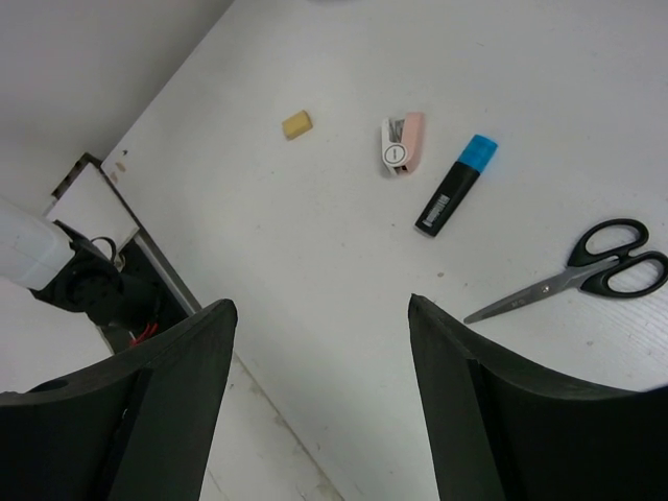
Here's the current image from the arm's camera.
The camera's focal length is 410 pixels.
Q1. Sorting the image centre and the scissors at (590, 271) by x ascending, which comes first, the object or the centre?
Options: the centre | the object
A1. the centre

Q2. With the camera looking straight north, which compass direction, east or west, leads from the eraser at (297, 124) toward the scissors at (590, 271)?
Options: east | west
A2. east

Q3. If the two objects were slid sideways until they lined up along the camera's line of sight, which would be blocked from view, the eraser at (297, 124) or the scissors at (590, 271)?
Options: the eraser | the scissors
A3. the eraser

